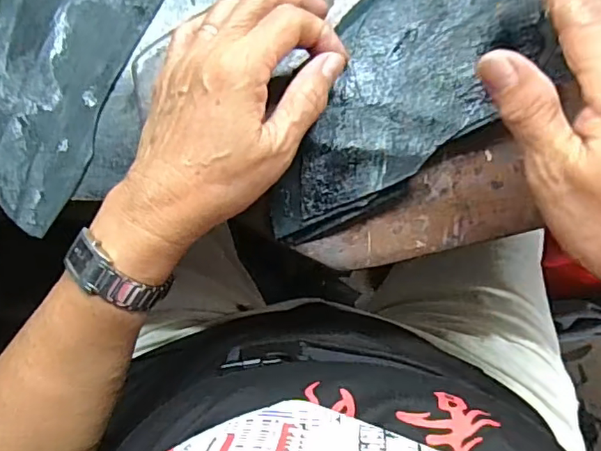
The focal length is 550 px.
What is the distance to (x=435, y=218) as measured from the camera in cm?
32.8

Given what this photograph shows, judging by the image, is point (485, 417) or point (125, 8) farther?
point (125, 8)

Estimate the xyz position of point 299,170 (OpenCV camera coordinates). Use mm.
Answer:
(-3, -29, 307)

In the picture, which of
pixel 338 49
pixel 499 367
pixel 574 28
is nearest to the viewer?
pixel 574 28

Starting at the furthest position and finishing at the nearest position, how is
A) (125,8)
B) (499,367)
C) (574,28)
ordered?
1. (499,367)
2. (125,8)
3. (574,28)

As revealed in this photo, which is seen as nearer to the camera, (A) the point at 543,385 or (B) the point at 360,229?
(B) the point at 360,229

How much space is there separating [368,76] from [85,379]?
223mm

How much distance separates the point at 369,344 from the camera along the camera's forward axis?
1.202 feet

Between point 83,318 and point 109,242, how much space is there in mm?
42

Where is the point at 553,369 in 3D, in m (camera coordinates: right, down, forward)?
(0.204, 0.122, 0.498)

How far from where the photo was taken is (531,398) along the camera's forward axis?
18.46 inches

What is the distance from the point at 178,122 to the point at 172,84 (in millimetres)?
25

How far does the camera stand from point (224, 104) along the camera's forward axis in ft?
0.860

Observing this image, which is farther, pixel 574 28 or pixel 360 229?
pixel 360 229

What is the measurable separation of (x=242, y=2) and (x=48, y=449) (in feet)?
0.841

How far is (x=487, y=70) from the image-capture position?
26.5 cm

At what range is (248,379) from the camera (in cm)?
30.9

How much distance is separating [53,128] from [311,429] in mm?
231

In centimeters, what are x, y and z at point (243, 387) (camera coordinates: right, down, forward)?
(-3.3, 9.1, 30.0)

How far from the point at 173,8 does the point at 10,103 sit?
11.7 cm

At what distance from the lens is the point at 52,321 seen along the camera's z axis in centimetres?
26.8

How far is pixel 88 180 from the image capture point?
32.2 centimetres

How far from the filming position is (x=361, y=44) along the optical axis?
1.036ft
